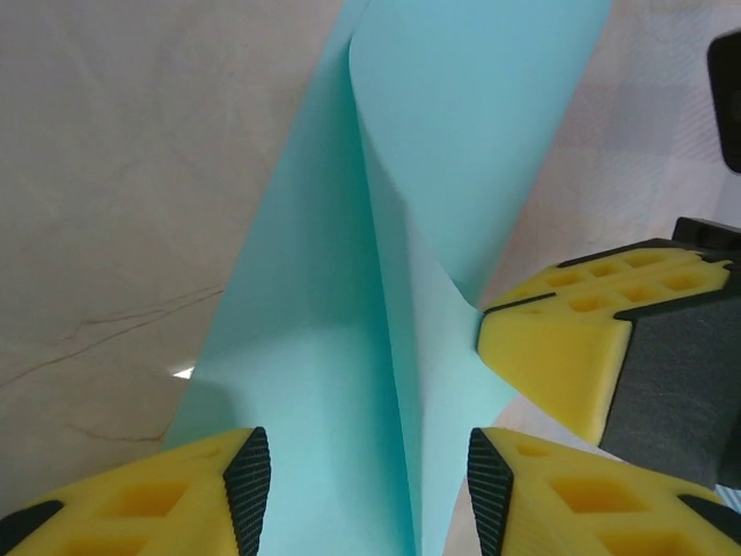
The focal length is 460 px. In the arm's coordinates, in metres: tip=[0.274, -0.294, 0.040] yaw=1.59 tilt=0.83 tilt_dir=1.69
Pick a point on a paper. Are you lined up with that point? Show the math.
Paper: pixel (338, 348)
Going straight down, the gripper lands at: (297, 405)
Offset right in the picture ≈ 0.013 m
Offset up in the picture ≈ 0.010 m
Picture right, in the arm's axes = (cos(yaw), sin(yaw)) = (cos(1.59), sin(1.59)) = (-0.019, 1.000)
Picture up, in the arm's axes = (-sin(yaw), cos(yaw)) = (-1.000, -0.019)
Move = offset right * picture right + offset up * picture up = 0.013 * (-0.019, 1.000) + 0.010 * (-1.000, -0.019) = (-0.010, 0.013) m
Target = tip + move = (0.274, -0.294) + (-0.010, 0.013) = (0.264, -0.281) m
Length of the move = sqrt((-0.010)^2 + 0.013^2) = 0.016 m
Lined up (within 0.02 m)? 0.016 < 0.02, so yes
